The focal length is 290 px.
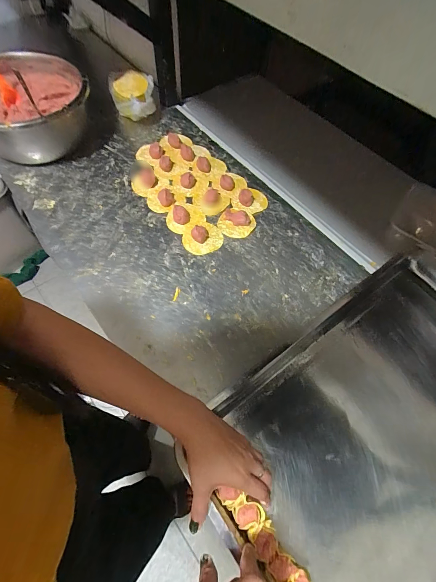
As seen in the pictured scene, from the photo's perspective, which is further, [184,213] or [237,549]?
[184,213]

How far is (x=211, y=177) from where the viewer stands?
687mm

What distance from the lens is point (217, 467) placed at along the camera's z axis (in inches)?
12.95

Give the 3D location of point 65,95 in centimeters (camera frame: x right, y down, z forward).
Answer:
(-37.2, -47.8, 70.4)

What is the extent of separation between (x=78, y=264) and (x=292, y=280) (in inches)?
16.49

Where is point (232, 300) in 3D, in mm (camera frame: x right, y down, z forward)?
(27, 18, 540)

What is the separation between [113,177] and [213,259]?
32.5cm

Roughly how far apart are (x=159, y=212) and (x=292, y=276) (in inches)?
12.59

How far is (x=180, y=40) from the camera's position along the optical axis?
907 millimetres

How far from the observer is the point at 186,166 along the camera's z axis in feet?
2.304

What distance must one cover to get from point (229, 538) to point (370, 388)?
705 millimetres

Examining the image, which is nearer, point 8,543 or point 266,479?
point 8,543

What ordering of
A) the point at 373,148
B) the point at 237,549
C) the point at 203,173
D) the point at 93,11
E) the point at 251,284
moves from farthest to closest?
the point at 93,11 → the point at 373,148 → the point at 203,173 → the point at 251,284 → the point at 237,549

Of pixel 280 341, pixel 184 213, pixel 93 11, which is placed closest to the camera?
pixel 280 341

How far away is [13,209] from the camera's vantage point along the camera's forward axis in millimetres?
1236

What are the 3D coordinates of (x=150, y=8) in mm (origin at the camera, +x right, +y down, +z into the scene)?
(-169, -708, 719)

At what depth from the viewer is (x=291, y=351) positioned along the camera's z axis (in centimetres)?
47.7

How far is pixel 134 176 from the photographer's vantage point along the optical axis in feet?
2.262

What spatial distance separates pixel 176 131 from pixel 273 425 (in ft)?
2.428

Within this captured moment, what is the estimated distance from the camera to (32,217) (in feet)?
1.949

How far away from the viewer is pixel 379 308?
540mm

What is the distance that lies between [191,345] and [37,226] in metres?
0.404

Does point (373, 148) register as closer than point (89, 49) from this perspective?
Yes
